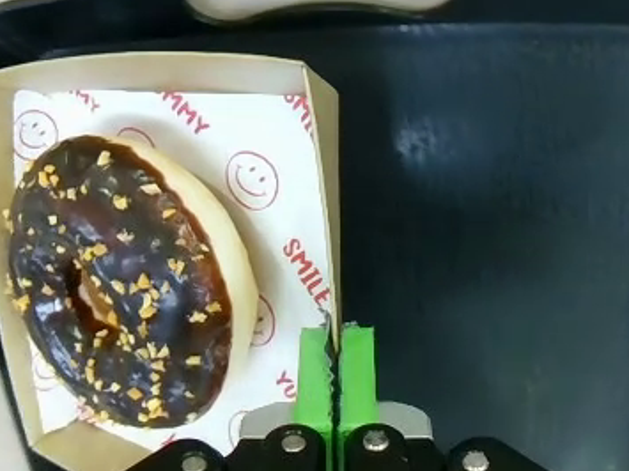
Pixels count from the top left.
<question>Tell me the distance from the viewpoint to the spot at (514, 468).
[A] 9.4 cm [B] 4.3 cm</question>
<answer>[A]</answer>
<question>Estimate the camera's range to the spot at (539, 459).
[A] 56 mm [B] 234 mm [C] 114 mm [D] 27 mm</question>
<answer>[B]</answer>
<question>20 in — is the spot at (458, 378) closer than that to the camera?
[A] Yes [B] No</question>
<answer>[A]</answer>
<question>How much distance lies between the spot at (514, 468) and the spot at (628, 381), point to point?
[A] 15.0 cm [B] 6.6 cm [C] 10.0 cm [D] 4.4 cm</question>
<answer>[A]</answer>
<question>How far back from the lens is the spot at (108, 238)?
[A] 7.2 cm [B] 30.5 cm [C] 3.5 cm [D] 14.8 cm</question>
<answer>[D]</answer>
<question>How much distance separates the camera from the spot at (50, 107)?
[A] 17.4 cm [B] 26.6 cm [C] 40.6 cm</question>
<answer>[A]</answer>
